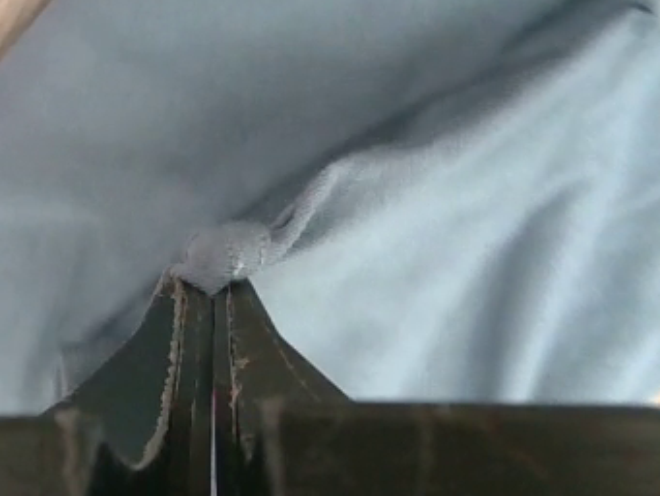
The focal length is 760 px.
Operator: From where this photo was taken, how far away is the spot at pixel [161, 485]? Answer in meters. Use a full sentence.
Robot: Relative to the camera, the spot at pixel [161, 485] sits at a depth of 0.045 m.
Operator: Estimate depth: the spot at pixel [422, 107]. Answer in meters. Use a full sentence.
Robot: The scene depth at the spot at pixel [422, 107] is 0.200 m.
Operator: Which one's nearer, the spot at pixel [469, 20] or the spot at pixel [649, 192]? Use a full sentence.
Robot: Of the spot at pixel [649, 192] and the spot at pixel [469, 20], the one nearer the lens is the spot at pixel [469, 20].
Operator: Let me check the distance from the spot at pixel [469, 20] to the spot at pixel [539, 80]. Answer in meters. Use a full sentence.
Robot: The segment joining the spot at pixel [469, 20] and the spot at pixel [539, 80] has a length of 0.023 m.
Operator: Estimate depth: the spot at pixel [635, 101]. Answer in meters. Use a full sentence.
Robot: In this image, the depth of the spot at pixel [635, 101] is roughly 0.203 m.
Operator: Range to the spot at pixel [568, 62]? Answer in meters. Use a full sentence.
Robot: The estimated depth of the spot at pixel [568, 62] from the camera is 0.189 m.
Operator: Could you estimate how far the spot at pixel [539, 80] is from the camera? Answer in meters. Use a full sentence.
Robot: Along the camera's viewing axis, the spot at pixel [539, 80] is 0.191 m out.
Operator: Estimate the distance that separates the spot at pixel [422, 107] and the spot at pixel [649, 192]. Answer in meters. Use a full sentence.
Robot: The spot at pixel [422, 107] and the spot at pixel [649, 192] sit about 0.071 m from each other.
